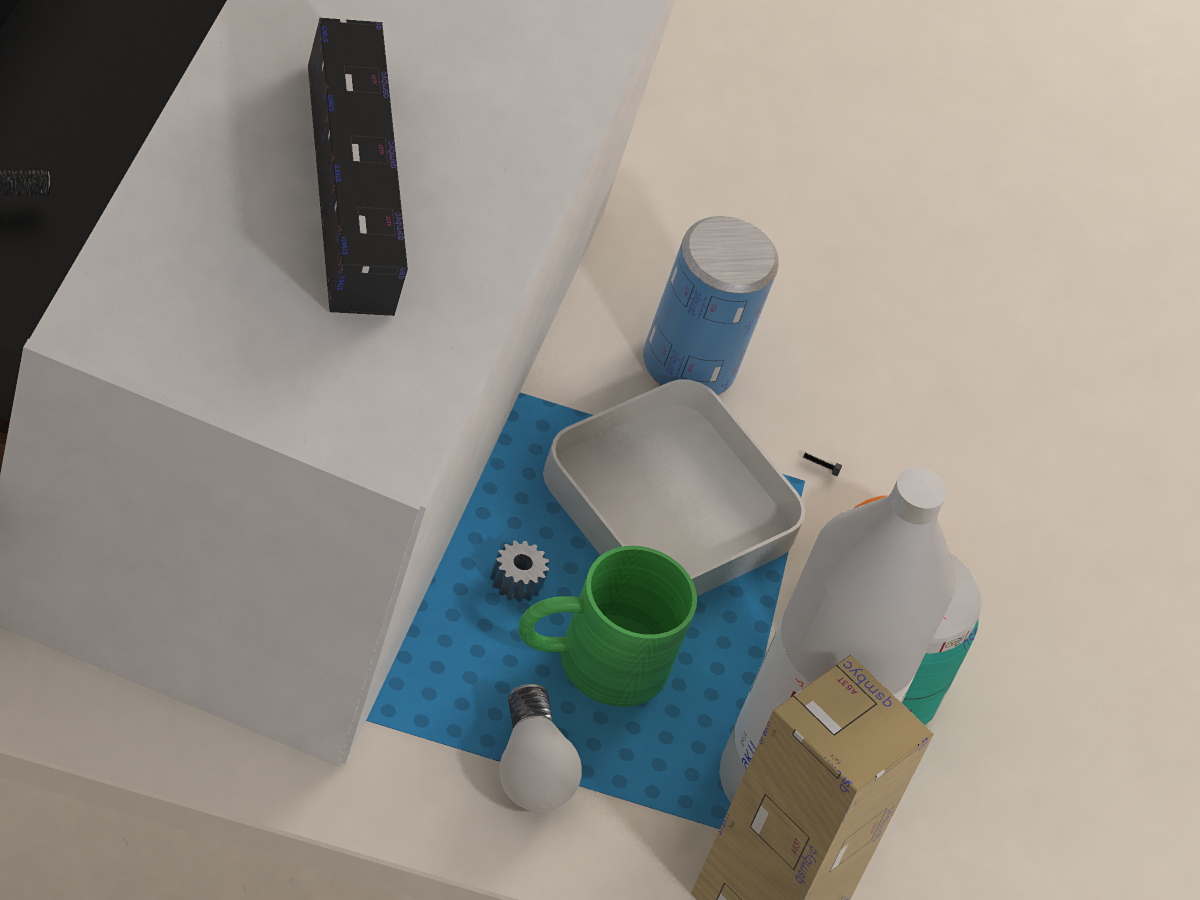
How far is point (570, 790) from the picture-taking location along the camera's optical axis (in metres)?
2.591

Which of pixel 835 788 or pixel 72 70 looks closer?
pixel 835 788

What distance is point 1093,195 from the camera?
10.013 ft

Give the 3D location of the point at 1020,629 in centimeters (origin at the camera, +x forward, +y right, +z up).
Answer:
(279.0, 27.9, -11.9)

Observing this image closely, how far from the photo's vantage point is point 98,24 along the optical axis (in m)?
2.687

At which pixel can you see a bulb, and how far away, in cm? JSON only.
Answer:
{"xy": [537, 754], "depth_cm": 258.1}

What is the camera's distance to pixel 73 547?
2529mm

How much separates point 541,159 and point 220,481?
0.308 meters

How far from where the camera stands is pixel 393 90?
8.508ft

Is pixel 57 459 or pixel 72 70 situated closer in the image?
pixel 57 459

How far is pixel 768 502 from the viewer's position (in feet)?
9.200

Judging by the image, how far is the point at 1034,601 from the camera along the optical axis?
2808 mm

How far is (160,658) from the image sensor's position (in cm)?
258.2

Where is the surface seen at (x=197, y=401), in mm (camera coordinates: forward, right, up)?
(2411, -231, 28)

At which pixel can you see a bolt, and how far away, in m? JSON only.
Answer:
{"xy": [824, 464], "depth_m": 2.834}

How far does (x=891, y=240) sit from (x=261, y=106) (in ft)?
1.942

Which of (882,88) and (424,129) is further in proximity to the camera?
(882,88)

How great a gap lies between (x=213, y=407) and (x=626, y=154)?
640 mm

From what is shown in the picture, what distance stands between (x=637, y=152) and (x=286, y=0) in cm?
42.7
